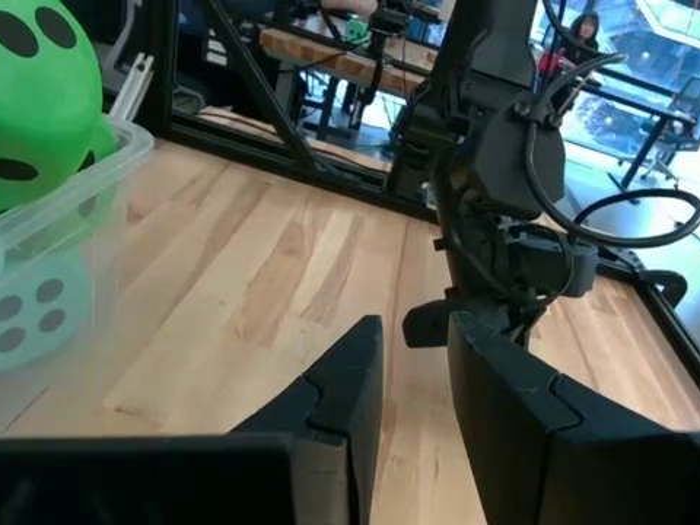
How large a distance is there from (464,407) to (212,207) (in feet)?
1.667

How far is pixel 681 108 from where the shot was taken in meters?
4.199

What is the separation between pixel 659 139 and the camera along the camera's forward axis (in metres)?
4.315

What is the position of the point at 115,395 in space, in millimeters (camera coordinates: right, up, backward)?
(-155, -89, -324)

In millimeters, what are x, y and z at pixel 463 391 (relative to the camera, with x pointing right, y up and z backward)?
(22, -25, -92)

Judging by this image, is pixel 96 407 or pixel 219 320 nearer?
pixel 96 407

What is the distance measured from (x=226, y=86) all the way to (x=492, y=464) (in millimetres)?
1816

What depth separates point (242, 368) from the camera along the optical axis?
371mm

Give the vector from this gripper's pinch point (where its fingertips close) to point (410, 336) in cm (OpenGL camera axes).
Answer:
(2.5, -3.3, -22.1)

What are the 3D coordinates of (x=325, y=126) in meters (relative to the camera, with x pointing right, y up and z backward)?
(-0.145, 0.847, -2.965)

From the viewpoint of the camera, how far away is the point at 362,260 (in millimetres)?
543

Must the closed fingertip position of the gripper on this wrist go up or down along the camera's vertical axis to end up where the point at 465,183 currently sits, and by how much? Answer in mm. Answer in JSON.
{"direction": "up", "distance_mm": 73}

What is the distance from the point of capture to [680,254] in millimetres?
3379

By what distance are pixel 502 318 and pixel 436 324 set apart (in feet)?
0.183

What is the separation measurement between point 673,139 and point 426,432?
5117mm

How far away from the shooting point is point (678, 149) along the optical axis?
4.320 metres

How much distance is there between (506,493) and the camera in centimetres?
7.1

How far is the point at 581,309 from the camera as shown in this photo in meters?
0.576

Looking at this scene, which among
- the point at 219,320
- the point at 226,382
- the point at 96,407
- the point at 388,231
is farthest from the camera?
the point at 388,231

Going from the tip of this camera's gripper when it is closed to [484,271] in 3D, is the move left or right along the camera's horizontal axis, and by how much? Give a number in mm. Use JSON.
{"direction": "right", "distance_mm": 82}

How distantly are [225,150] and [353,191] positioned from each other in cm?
18.8

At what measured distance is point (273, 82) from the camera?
5.461 feet

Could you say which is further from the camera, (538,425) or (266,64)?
(266,64)

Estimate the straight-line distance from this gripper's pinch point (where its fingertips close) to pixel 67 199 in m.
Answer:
0.210

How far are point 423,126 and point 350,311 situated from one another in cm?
26.2

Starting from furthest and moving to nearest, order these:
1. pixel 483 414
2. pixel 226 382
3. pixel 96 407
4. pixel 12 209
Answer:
pixel 226 382, pixel 96 407, pixel 12 209, pixel 483 414

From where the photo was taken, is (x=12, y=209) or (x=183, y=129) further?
(x=183, y=129)
